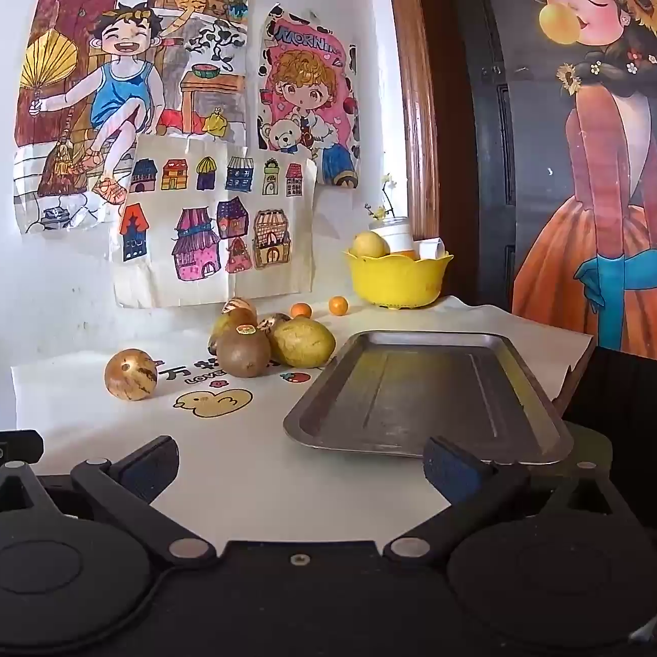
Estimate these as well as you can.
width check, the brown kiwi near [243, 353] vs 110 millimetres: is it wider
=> nope
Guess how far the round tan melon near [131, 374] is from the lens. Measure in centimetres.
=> The round tan melon near [131, 374] sits about 31.6 centimetres away.
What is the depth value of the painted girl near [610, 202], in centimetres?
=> Maybe 59.1 centimetres.
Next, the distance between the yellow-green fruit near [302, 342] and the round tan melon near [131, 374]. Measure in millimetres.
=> Around 175 millimetres, point to point.
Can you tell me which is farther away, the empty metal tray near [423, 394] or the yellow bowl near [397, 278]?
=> The yellow bowl lies farther out.
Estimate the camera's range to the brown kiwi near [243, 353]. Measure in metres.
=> Roughly 0.375 metres from the viewpoint.
